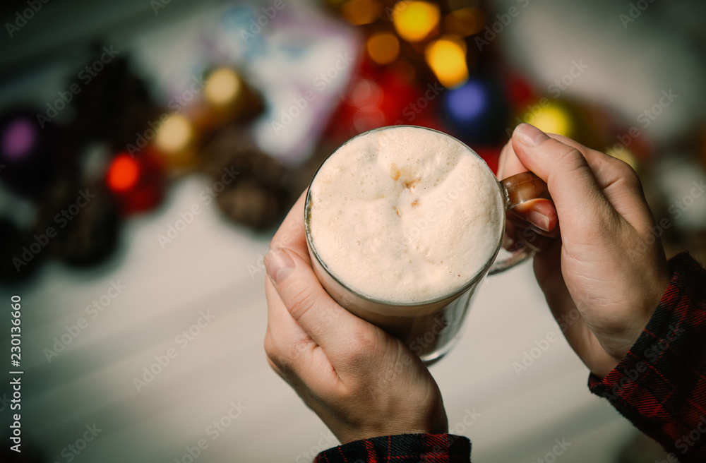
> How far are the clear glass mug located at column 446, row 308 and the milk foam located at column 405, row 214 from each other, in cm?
4.7
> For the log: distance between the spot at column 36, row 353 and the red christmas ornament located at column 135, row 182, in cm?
13.5
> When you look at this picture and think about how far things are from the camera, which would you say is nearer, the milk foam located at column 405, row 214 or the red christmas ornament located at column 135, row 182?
milk foam
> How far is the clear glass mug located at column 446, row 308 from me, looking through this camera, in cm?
25.3
